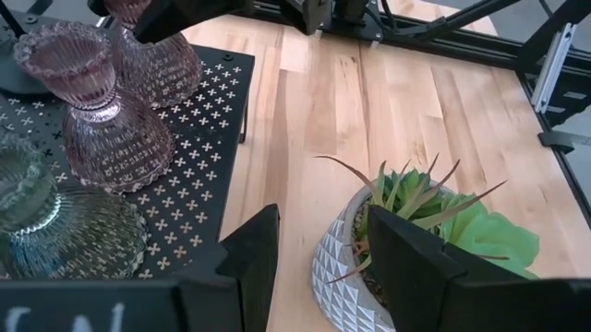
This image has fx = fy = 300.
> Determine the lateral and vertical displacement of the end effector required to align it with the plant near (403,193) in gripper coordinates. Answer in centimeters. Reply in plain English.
The in-plane displacement from the gripper axis to the plant near (403,193) amounts to 6.8 centimeters right and 3.8 centimeters down.
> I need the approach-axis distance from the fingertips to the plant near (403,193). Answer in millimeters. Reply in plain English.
Depth-wise, along the approach, the plant near (403,193) lies in front of the fingers by 108 millimeters.
